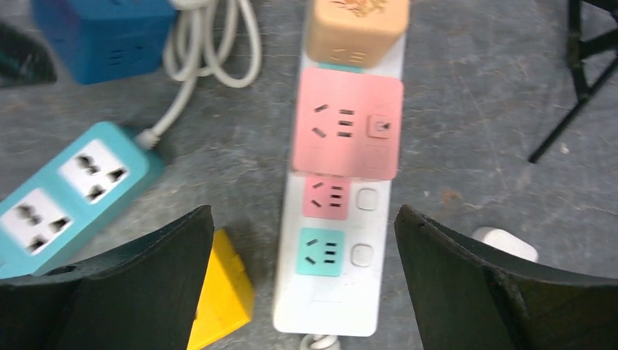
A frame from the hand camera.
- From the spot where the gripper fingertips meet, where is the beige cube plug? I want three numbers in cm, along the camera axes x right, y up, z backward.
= (3.0, 10.2, -3.1)
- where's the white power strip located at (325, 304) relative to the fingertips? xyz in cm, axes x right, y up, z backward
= (1.5, -7.7, -8.0)
